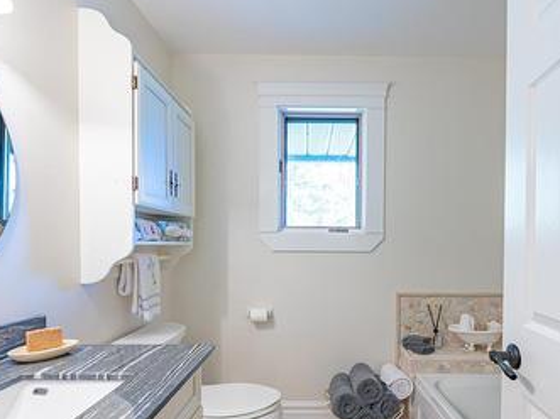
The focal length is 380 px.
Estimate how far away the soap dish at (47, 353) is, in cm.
110.6
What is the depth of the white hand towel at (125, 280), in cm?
175.6
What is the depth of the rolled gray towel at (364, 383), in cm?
212.7
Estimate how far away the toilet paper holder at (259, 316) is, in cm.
240.4
